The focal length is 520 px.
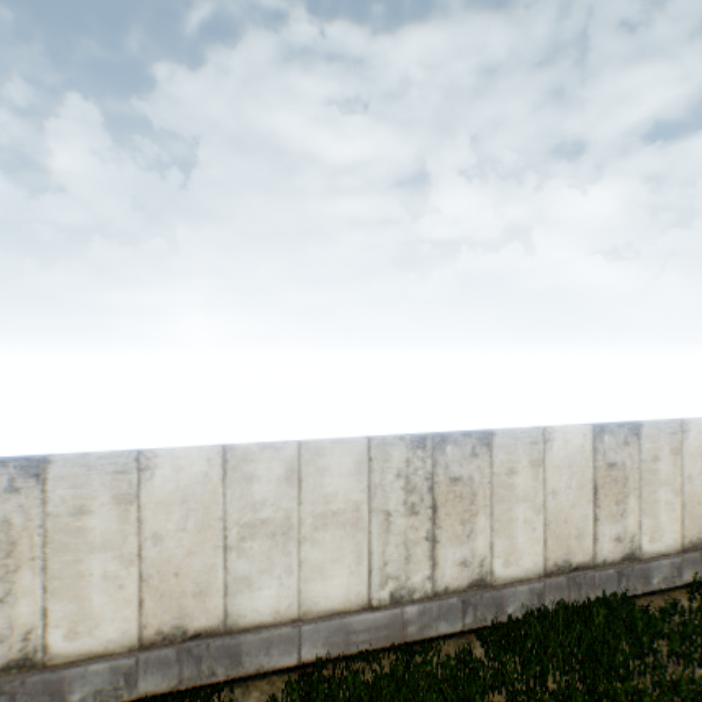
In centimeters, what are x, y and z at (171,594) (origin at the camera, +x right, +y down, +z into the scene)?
(-272, 376, 803)

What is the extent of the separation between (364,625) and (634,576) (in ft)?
19.9

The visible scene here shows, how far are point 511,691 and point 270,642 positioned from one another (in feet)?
12.4

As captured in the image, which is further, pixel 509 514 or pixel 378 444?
pixel 509 514

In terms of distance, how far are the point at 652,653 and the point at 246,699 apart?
21.5ft

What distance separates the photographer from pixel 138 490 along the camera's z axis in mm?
7909

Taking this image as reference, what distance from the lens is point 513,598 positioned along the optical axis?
9.84m

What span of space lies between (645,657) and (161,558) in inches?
324

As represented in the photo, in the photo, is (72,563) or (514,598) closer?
(72,563)

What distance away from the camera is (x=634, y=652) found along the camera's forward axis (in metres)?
8.55

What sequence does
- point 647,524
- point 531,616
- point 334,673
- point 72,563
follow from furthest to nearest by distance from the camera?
point 647,524 > point 531,616 > point 334,673 > point 72,563

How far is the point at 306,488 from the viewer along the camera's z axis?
869 centimetres

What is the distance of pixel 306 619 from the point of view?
865 cm

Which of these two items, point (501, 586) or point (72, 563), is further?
point (501, 586)

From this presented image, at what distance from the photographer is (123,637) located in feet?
25.6

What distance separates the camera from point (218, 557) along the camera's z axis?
27.0ft

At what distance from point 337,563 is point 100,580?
11.8 ft

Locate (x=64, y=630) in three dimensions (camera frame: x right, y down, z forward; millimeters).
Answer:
(-4064, 4039, 7589)

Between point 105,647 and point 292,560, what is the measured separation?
2.89m

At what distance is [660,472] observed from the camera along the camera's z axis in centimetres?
1108

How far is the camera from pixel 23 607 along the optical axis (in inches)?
293

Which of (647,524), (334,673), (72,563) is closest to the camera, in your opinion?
(72,563)

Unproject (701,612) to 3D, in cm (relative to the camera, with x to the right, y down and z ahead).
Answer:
(695, 526, 1000)
